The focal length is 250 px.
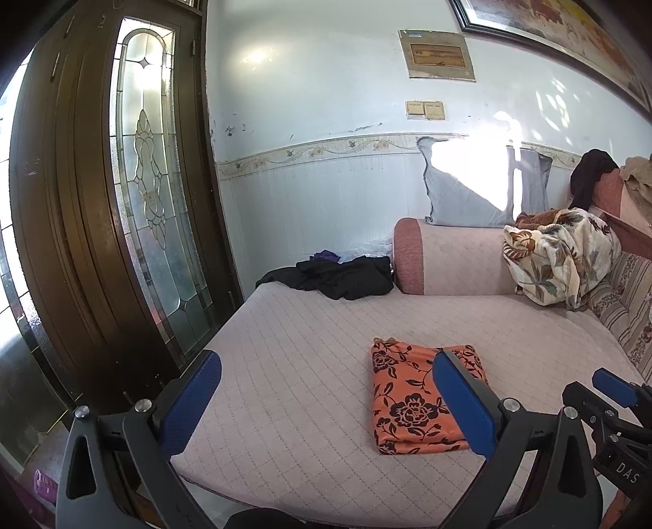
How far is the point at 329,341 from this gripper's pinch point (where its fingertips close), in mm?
488

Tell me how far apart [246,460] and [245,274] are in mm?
1253

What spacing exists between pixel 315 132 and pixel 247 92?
1.677 feet

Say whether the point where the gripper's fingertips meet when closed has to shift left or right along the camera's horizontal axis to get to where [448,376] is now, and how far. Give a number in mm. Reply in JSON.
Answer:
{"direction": "right", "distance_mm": 56}

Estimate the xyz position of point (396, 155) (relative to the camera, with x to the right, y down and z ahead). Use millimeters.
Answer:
(316, -548, 978)

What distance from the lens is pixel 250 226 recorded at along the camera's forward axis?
134.6cm

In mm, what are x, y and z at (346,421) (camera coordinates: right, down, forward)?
(37, 245, 382)

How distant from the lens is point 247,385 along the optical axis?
483mm

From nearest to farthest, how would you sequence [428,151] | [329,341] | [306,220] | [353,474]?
[353,474]
[329,341]
[428,151]
[306,220]

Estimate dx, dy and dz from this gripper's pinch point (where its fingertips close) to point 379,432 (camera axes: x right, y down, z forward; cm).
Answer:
(8.1, 19.2, 18.4)

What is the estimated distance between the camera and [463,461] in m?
0.259

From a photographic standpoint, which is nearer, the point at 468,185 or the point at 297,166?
the point at 468,185

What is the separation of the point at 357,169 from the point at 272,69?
762mm

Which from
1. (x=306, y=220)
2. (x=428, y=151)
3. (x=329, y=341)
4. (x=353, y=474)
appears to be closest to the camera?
(x=353, y=474)

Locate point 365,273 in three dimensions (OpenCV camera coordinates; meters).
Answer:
(0.138, -0.021, 0.835)

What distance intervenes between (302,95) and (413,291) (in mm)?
1055

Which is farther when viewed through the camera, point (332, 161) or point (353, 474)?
point (332, 161)

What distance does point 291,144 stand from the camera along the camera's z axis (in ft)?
3.627

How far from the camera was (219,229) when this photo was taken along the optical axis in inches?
48.01

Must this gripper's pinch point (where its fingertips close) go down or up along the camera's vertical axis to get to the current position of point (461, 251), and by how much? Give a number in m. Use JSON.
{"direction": "up", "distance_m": 0.134}

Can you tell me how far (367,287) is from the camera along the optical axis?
31.55 inches

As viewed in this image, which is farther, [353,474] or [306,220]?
[306,220]

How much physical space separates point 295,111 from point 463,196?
0.881 meters

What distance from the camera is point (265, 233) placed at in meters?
1.333

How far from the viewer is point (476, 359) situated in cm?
43.5

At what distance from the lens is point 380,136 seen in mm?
969

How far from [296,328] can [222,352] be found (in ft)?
0.679
